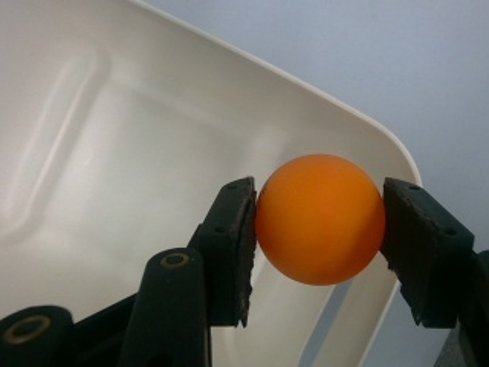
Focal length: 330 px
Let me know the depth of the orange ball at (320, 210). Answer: 80 millimetres
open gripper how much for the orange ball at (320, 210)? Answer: 35 millimetres
